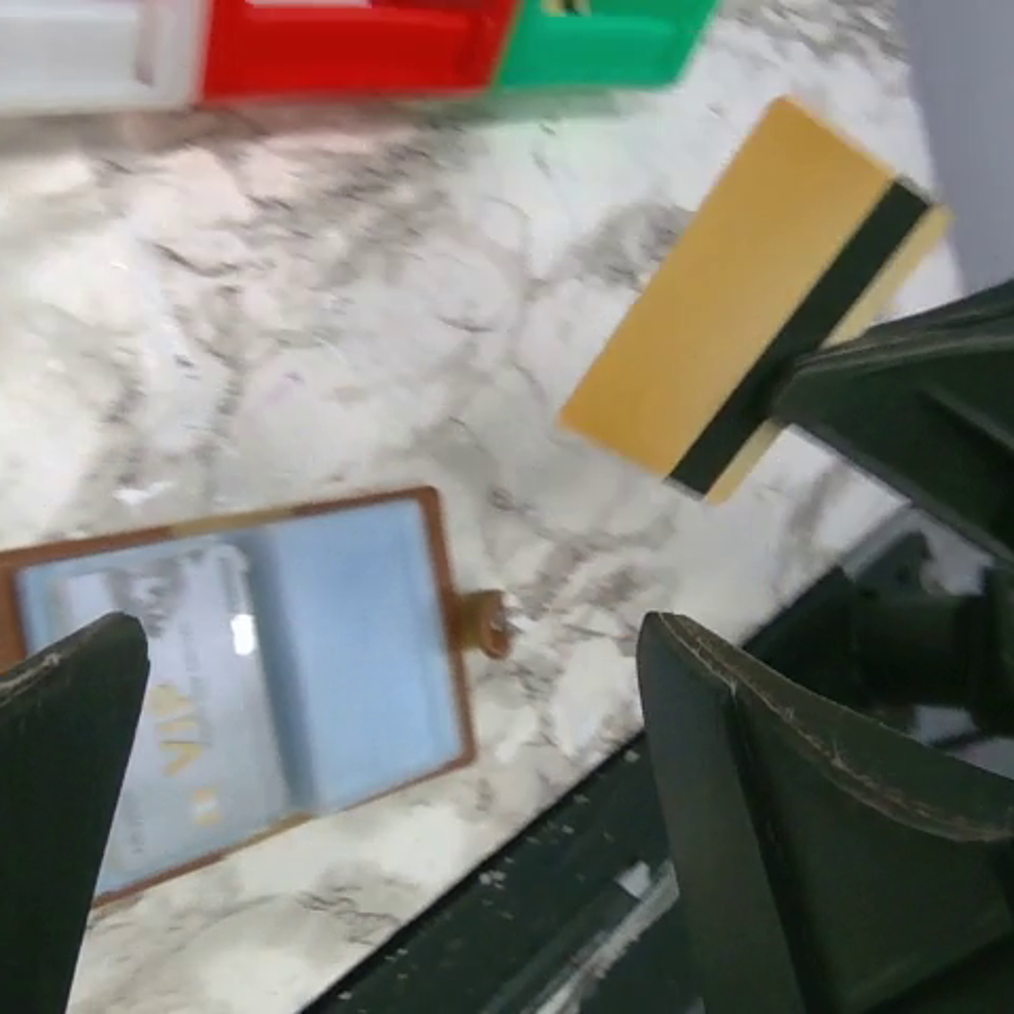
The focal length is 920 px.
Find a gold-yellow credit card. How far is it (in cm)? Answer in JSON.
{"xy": [814, 231], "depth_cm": 20.1}
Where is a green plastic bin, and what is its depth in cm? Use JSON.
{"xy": [590, 43], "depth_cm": 35.6}
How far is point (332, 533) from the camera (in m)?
0.306
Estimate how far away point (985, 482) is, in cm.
22.3
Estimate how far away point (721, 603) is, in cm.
45.3
